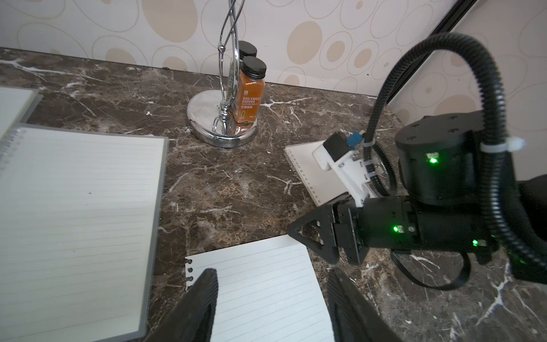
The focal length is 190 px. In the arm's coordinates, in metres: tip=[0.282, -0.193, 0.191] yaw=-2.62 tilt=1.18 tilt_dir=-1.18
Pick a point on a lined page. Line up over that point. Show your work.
Lined page: pixel (270, 302)
Spot straight below the gripper: (225, 313)
Offset right in the picture ~ 0.056 m
Offset up in the picture ~ 0.013 m
Picture right, in the arm's axes = (cos(yaw), sin(yaw)) = (cos(-2.62), sin(-2.62)) = (-0.867, -0.498)
Picture up, in the arm's axes = (-sin(yaw), cos(yaw)) = (0.498, -0.867)
Move = offset right * picture right + offset up * picture up = 0.056 * (-0.867, -0.498) + 0.013 * (0.498, -0.867) = (-0.042, -0.039) m
Target = tip + move = (0.282, -0.193) + (-0.042, -0.039) = (0.240, -0.232) m
Distance to move = sqrt((-0.042)**2 + (-0.039)**2) = 0.057 m
Lined up before moving (within 0.02 m)? 0.057 >= 0.02, so no
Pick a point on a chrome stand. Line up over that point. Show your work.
Chrome stand: pixel (209, 106)
Spot straight below the gripper: (225, 313)
Offset right in the picture ~ -0.084 m
Offset up in the picture ~ 0.319 m
Picture right, in the arm's axes = (cos(yaw), sin(yaw)) = (cos(-2.62), sin(-2.62)) = (-0.867, -0.498)
Picture up, in the arm's axes = (-sin(yaw), cos(yaw)) = (0.498, -0.867)
Move = offset right * picture right + offset up * picture up = -0.084 * (-0.867, -0.498) + 0.319 * (0.498, -0.867) = (0.232, -0.235) m
Target = tip + move = (0.282, -0.193) + (0.232, -0.235) = (0.514, -0.428) m
Distance to move = sqrt(0.232**2 + (-0.235)**2) = 0.330 m
Lined up before moving (within 0.02 m)? 0.330 >= 0.02, so no
